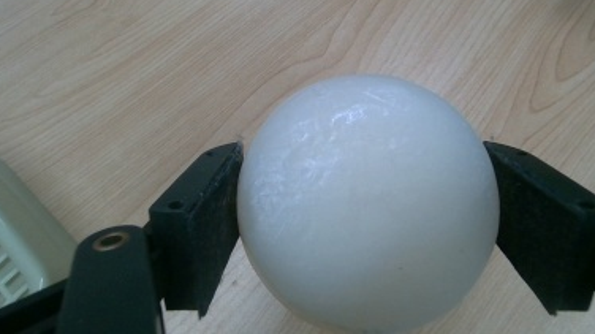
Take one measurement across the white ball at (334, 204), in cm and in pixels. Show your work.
True size ≈ 6.0 cm
Endpoints: (238, 204), (497, 204)
Size in pixels = 497 − 238 = 259 px
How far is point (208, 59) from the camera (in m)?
0.21
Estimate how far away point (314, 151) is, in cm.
7.4
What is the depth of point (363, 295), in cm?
6.9
